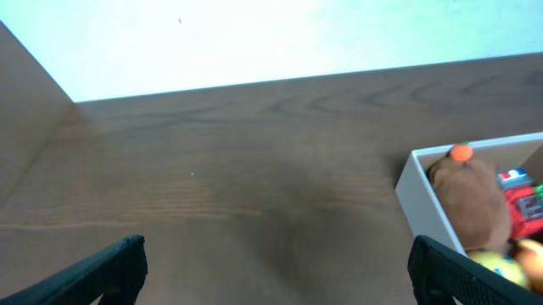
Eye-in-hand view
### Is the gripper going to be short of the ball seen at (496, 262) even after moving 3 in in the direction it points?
Yes.

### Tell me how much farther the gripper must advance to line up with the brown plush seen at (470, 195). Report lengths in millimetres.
192 mm.

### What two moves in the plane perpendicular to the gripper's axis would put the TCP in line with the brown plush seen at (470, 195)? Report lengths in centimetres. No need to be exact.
23 cm to the right, then 11 cm down.

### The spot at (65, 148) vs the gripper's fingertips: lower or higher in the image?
Higher.

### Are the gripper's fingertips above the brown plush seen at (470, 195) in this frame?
No.

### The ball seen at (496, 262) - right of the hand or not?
Yes.

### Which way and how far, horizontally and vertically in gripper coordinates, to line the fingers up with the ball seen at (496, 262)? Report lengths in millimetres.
243 mm to the right, then 165 mm down.

